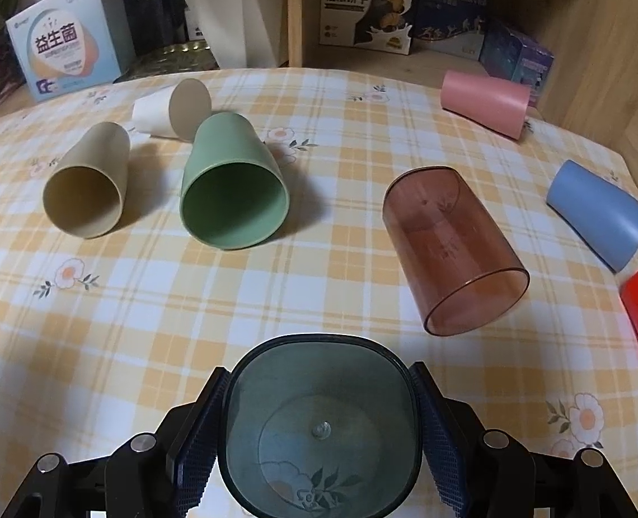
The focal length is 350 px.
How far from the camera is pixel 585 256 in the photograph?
261mm

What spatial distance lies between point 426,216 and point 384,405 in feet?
0.427

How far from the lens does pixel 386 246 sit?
0.253m

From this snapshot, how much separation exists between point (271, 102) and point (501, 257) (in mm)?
324

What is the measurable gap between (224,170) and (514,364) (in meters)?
0.271

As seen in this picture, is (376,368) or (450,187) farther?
(450,187)

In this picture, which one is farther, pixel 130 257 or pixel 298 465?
pixel 130 257

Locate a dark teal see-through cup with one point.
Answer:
(320, 479)

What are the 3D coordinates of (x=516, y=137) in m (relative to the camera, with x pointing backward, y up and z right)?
(-0.355, 0.154, 0.240)

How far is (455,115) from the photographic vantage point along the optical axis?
390 mm

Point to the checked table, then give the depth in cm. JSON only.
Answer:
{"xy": [155, 311], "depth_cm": 21.4}

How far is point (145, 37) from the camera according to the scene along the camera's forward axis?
0.572 metres

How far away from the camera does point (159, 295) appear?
0.726 ft

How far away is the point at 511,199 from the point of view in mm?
298

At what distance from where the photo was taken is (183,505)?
5.9 cm

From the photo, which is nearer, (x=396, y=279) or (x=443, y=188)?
(x=443, y=188)

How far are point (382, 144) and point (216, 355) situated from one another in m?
0.255

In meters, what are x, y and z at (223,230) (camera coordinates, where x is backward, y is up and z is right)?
(-0.248, 0.022, -0.070)

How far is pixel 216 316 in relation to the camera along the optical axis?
0.213 metres
